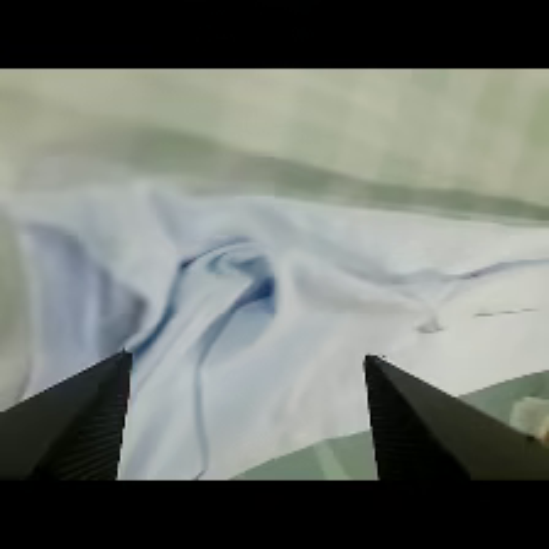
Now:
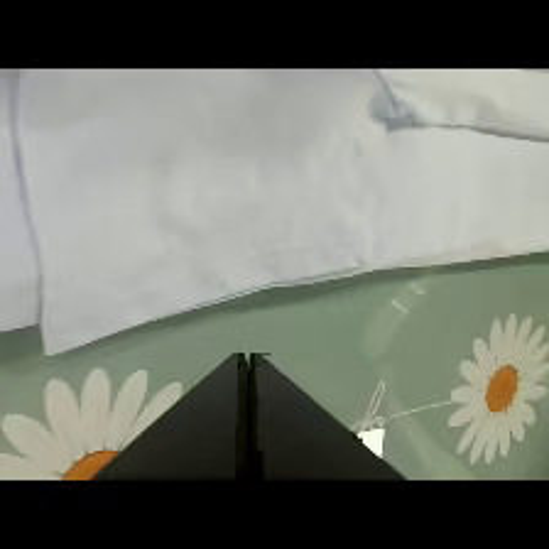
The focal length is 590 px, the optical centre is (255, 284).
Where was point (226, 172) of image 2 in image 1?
[295, 369]
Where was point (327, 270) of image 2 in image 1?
[335, 426]
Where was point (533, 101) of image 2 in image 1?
[501, 292]
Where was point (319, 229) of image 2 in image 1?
[340, 398]
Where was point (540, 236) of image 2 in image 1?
[474, 383]
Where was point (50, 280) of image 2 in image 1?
[156, 460]
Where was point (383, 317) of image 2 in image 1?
[360, 452]
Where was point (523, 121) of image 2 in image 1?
[490, 306]
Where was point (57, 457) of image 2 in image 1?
out of view
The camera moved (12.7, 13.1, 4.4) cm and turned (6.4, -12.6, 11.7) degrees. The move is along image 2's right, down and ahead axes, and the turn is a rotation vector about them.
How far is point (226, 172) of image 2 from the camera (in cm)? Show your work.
Match in image 1: (295, 369)
Lens distortion: small
Corrected for the turn = (295, 369) rotated by (-6.4, 12.6, -11.7) degrees = (456, 418)
Disparity in y = 418 − 172 = 246 px
Pixels from centre = 418 − 284 = 134 px
Depth = (focal length × move down − pixels from centre × move ahead) / disparity = (590 × 13.1 − 134 × 4.4) / 246 = (7729 − 589.6) / 246 = 7139.4 / 246 = 29.0 cm
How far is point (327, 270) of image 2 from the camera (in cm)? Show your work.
Match in image 1: (335, 426)
Lens distortion: small
Corrected for the turn = (335, 426) rotated by (-6.4, 12.6, -11.7) degrees = (516, 474)
Disparity in y = 474 − 270 = 204 px
Pixels from centre = 474 − 284 = 190 px
Depth = (focal length × move down − pixels from centre × move ahead) / disparity = (590 × 13.1 − 190 × 4.4) / 204 = (7729 − 836) / 204 = 6893 / 204 = 33.8 cm
